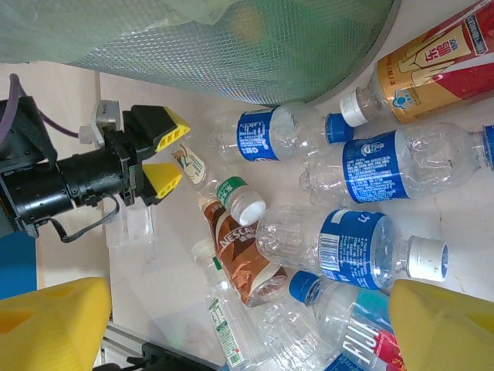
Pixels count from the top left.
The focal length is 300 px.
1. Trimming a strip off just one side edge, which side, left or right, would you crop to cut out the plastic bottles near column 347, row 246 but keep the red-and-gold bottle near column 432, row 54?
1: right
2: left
2
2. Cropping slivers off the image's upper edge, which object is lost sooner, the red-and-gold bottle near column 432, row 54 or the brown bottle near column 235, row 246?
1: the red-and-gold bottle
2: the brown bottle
1
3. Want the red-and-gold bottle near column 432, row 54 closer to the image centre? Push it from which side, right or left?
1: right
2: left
1
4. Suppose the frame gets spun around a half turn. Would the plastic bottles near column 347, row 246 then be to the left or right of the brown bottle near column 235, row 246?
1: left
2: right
1
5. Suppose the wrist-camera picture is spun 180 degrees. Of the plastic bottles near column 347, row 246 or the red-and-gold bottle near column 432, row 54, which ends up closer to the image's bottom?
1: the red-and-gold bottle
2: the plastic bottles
1
